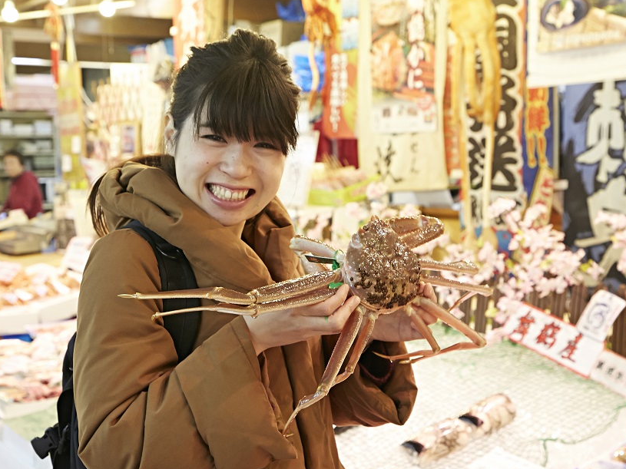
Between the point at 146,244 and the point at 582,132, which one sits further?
the point at 582,132

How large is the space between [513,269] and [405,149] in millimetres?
1064

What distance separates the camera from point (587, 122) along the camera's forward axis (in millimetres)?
2975

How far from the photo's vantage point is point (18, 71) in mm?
10757

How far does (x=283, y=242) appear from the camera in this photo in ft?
3.88

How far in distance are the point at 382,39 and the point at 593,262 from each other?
67.1 inches

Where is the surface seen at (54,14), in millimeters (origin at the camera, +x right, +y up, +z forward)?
(-2289, 1948, 5938)

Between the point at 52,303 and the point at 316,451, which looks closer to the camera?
the point at 316,451

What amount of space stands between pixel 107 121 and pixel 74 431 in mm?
5310

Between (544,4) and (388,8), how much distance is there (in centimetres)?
94

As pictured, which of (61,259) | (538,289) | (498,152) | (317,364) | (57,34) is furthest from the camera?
(57,34)

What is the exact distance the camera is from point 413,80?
3541mm

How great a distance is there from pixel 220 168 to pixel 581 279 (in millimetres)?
2203

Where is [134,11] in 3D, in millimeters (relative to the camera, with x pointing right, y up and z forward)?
(-1575, 1968, 5883)

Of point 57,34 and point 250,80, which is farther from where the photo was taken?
point 57,34

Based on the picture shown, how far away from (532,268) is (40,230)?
12.9 feet

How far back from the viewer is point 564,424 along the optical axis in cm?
212

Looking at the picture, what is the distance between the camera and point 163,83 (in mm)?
5432

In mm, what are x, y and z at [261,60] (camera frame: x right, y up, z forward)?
(-81, 276, 1052)

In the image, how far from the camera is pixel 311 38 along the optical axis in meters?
4.11

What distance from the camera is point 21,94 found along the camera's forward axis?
35.5 ft

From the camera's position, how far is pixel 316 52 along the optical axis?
4101 millimetres

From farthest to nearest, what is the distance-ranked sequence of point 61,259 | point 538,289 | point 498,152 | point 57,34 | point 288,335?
1. point 57,34
2. point 61,259
3. point 498,152
4. point 538,289
5. point 288,335
